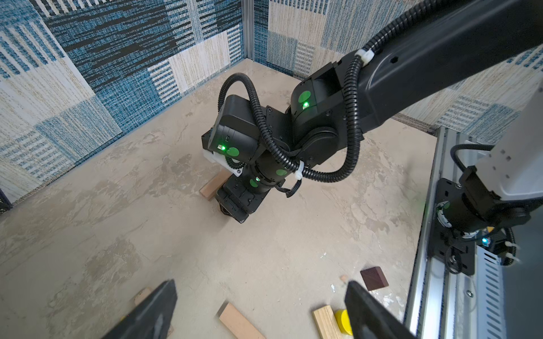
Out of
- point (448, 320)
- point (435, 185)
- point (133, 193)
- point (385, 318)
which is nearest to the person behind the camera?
point (385, 318)

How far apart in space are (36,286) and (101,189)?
17.6 cm

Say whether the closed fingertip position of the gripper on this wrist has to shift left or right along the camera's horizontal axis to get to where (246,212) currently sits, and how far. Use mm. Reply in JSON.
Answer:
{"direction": "left", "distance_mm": 24}

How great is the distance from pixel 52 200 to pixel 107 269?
215 mm

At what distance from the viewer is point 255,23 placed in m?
0.733

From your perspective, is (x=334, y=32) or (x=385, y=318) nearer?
(x=385, y=318)

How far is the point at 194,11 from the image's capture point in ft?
1.856

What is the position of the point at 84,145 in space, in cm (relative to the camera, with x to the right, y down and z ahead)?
(-44.6, -4.3, 48.3)

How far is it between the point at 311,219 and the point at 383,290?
0.160m

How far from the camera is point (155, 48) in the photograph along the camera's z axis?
522 millimetres

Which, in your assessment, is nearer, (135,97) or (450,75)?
(450,75)

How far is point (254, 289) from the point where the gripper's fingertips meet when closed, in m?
0.277

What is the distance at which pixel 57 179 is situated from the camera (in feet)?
1.460

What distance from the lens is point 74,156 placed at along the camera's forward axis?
1.554 ft

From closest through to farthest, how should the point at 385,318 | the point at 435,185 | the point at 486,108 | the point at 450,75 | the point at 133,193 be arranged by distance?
the point at 385,318 → the point at 450,75 → the point at 133,193 → the point at 435,185 → the point at 486,108

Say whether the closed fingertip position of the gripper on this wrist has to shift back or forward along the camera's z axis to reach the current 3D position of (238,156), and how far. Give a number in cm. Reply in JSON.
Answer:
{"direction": "forward", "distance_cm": 14.0}

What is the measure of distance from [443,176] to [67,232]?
838mm

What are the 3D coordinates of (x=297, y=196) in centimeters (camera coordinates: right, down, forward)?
(8.1, 7.0, 42.8)

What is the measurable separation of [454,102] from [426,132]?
96 millimetres

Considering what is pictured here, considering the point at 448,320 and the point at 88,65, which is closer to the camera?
the point at 448,320

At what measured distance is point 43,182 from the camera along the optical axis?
442mm

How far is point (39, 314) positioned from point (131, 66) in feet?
1.639

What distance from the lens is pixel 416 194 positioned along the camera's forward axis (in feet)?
1.444

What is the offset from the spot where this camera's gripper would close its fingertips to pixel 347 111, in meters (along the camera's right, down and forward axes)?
(0.076, -0.093, 0.071)

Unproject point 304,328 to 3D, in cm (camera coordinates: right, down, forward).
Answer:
(6.8, 24.2, 29.8)

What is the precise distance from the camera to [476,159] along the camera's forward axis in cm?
49.8

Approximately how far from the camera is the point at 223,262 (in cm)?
34.8
